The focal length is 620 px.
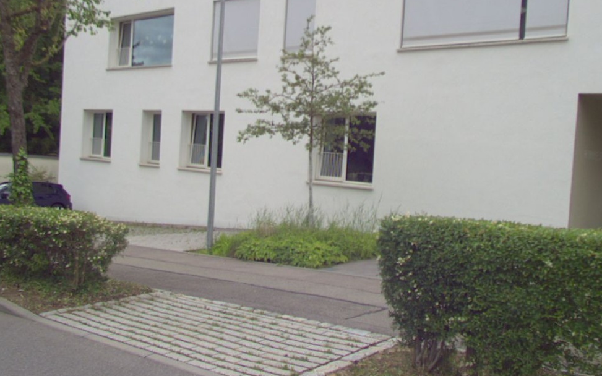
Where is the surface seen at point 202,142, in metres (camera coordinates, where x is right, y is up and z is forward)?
(-3.39, 1.52, 21.01)

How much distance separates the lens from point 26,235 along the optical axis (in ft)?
25.1

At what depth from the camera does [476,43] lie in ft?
44.4

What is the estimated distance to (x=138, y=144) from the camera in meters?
21.6

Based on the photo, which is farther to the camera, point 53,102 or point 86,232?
point 53,102

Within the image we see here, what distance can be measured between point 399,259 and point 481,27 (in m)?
5.64

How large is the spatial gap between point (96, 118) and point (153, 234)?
9610 millimetres

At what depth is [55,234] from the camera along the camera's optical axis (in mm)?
7305

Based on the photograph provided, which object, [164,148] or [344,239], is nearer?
[344,239]

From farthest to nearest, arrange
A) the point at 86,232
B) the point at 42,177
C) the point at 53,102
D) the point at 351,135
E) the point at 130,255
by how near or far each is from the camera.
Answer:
the point at 53,102 > the point at 42,177 > the point at 351,135 > the point at 130,255 > the point at 86,232

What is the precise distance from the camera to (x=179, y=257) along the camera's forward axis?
38.3 feet

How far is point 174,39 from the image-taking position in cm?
2030

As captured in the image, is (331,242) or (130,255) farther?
(130,255)

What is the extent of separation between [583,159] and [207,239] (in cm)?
868

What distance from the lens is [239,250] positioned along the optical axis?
11671mm

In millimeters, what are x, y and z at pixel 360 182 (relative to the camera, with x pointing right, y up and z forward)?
(1527, 136, 16055)

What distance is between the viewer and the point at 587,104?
12.8 meters

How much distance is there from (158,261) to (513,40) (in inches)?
335

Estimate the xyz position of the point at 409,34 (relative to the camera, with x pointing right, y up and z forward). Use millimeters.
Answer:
(2589, 3570, 14773)

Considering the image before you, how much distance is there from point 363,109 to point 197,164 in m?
8.49

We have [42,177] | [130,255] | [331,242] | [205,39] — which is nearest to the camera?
[331,242]

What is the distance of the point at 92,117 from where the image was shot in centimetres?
2431

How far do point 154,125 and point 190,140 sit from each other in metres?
2.32
